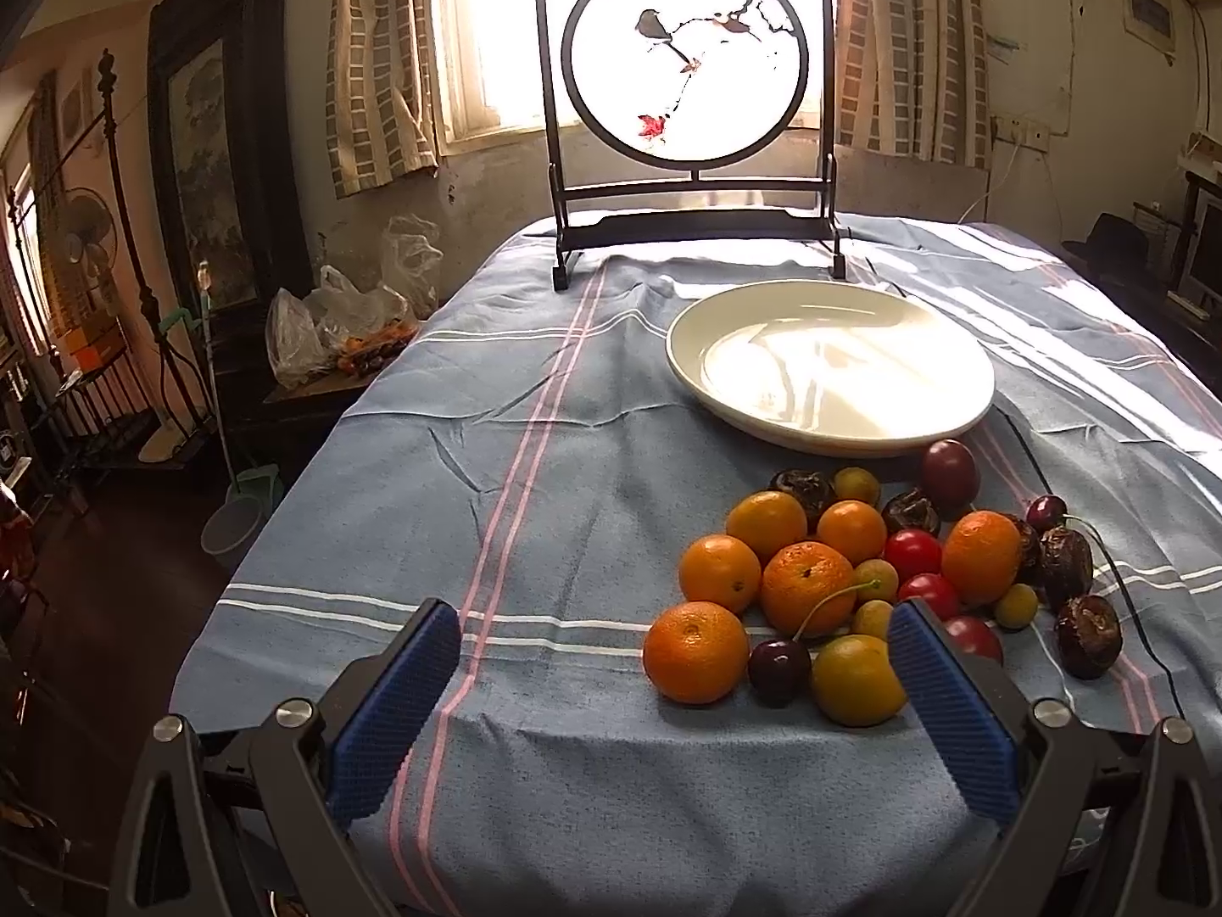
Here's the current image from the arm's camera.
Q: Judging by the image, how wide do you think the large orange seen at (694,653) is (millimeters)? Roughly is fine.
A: 42
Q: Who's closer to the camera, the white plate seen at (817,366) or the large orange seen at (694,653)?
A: large orange
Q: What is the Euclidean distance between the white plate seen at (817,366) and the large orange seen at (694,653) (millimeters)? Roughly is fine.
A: 279
